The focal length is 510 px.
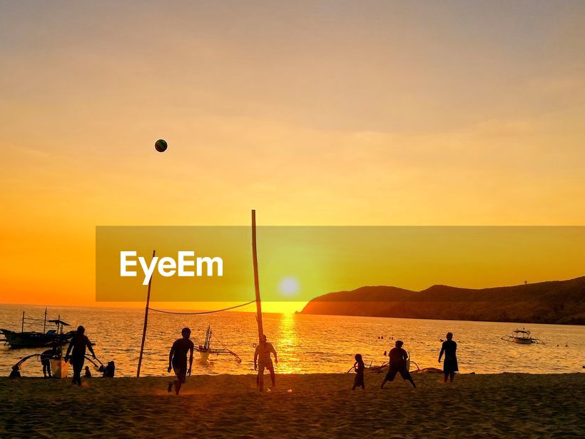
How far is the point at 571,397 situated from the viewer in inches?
745

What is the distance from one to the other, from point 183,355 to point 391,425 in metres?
7.07

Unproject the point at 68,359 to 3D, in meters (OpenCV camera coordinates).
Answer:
(-9.13, 5.72, 19.52)

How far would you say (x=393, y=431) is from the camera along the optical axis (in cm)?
1179

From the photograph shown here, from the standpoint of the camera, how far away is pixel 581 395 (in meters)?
19.4

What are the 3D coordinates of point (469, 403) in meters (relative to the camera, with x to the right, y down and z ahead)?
(5.55, 5.89, 16.51)

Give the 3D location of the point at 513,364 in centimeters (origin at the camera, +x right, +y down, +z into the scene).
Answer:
(2374, 1602, 5766)

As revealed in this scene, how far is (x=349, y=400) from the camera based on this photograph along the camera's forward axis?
17308mm

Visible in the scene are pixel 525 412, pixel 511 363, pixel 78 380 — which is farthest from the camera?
pixel 511 363

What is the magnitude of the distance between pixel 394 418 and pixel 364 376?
46.9ft

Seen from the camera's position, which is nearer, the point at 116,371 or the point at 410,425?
the point at 410,425

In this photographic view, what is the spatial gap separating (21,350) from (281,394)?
58282 millimetres

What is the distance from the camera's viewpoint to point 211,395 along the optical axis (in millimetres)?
17543

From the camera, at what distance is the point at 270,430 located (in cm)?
1128

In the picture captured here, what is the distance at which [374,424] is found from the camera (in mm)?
12634

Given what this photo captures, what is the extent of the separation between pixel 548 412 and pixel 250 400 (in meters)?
8.75

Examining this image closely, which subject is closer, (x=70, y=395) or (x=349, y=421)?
(x=349, y=421)

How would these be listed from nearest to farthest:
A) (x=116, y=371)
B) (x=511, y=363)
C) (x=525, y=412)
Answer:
(x=525, y=412), (x=116, y=371), (x=511, y=363)

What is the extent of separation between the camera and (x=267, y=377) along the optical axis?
2948cm

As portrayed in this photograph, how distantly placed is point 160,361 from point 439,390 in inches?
1378

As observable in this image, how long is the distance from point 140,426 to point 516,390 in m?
15.7

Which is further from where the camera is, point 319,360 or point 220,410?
point 319,360

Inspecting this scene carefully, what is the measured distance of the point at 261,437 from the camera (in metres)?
10.6
